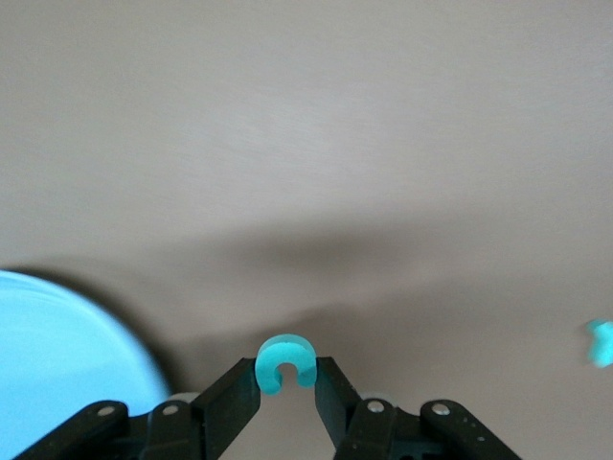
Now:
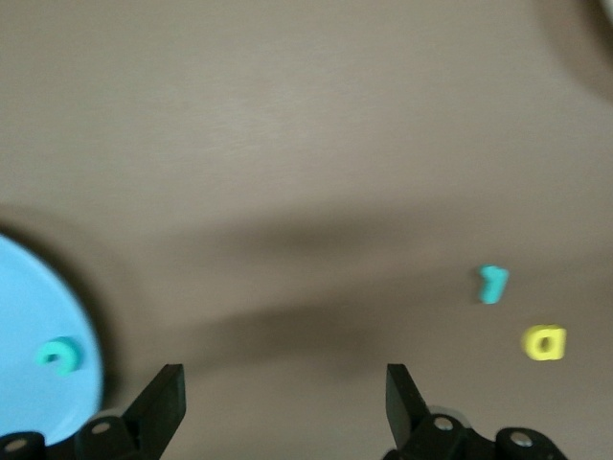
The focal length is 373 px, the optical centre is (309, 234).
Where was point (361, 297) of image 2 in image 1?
[452, 358]
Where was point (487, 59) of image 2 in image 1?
[597, 95]
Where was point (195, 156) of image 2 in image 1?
[274, 203]
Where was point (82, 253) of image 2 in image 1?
[147, 308]
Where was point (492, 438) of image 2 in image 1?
on the gripper
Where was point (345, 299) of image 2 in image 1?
[434, 360]
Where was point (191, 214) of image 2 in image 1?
[266, 265]
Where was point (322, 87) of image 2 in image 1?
[414, 127]
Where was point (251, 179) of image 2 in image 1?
[334, 228]
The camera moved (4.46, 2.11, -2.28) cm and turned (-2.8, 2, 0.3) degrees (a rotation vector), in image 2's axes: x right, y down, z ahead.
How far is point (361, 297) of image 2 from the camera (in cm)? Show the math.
In image 1: (452, 358)
Lens distortion: small
Without the rotation = (452, 358) rotated by (2.8, -2, -0.3) degrees = (436, 336)
Parallax in x = 436 − 361 = 75 px
Pixels from centre = 436 − 309 = 127 px
Depth = (focal length × move right − pixels from centre × move ahead) / parallax = (373 × 4.46 − 127 × (-2.28)) / 75 = (1663.58 − (-289.56)) / 75 = 1953.14 / 75 = 26.0 cm
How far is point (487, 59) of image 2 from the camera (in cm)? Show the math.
In image 1: (597, 95)
Lens distortion: small
Without the rotation = (597, 95) rotated by (2.8, -2, -0.3) degrees = (581, 76)
Parallax in x = 581 − 487 = 94 px
Pixels from centre = 581 − 309 = 272 px
Depth = (focal length × move right − pixels from centre × move ahead) / parallax = (373 × 4.46 − 272 × (-2.28)) / 94 = (1663.58 − (-620.16)) / 94 = 2283.74 / 94 = 24.3 cm
